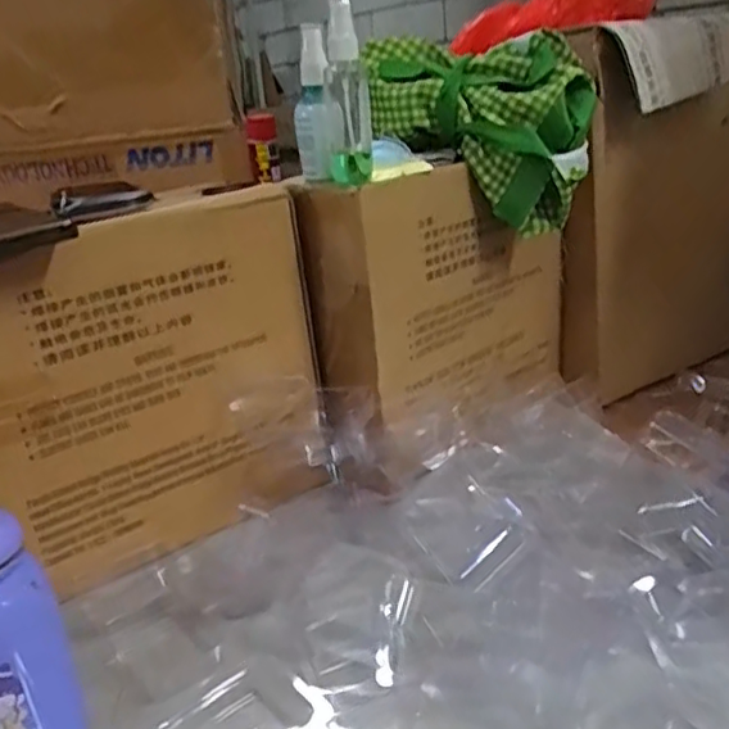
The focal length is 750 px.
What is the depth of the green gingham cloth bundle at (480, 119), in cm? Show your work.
Edges: (370, 106), (595, 106)
Physical size ≈ 20.3 cm
Apparent size = 595 - 370 = 225 px
Depth = focal length · physical size / apparent size = 750 · 20.3 / 225 = 67.7 cm
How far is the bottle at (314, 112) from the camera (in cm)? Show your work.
Edges: (309, 22), (313, 182)
Physical size ≈ 13.1 cm
Apparent size = √((313 - 309)² + (182 - 22)²) = 160 px
Depth = focal length · physical size / apparent size = 750 · 13.1 / 160 = 61.4 cm
